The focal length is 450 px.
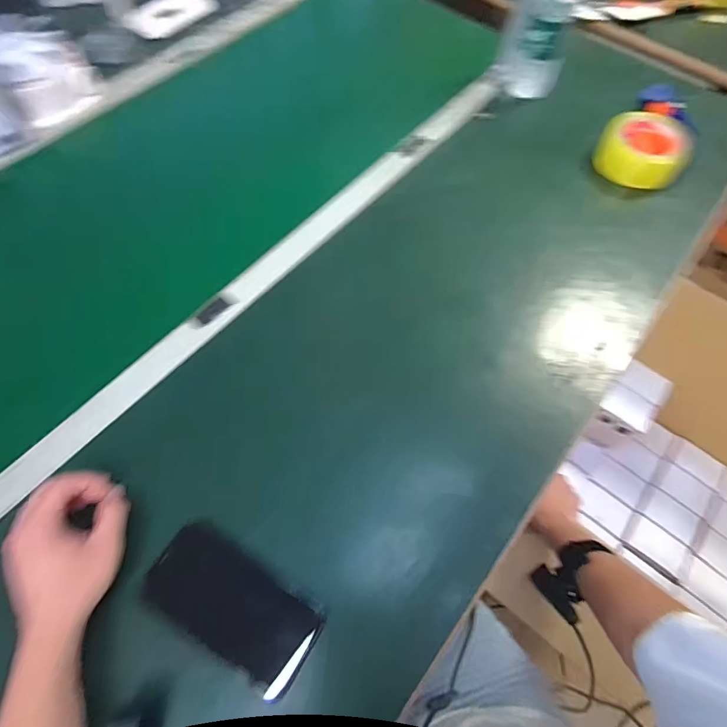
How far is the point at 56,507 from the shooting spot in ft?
1.267

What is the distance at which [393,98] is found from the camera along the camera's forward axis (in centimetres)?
119.3

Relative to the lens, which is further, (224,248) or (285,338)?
(224,248)

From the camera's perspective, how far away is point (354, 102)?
3.836 ft

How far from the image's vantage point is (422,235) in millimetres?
601

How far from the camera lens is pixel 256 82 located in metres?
1.019

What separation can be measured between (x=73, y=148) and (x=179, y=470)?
601mm

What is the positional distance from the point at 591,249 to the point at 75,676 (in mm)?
726

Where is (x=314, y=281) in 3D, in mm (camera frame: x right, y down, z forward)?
(-64, -107, 584)

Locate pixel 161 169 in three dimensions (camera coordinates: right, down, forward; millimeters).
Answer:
(-412, -395, 918)

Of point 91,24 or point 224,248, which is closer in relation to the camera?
point 91,24

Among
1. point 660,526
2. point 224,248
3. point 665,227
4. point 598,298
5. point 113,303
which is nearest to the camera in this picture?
point 598,298

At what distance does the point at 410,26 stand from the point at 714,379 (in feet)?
3.553

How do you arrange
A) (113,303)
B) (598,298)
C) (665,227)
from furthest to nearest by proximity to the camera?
1. (113,303)
2. (665,227)
3. (598,298)

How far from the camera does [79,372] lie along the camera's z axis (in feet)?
3.665

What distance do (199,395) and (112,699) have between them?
0.279 metres

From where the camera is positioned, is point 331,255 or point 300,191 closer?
point 331,255

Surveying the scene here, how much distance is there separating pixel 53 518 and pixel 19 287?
0.675 m

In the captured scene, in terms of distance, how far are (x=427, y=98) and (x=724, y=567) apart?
4.027 ft

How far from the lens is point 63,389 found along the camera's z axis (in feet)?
3.671

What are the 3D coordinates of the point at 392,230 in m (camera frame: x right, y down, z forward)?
(0.039, -0.177, 0.599)

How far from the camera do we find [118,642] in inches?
15.05

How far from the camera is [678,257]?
607 millimetres
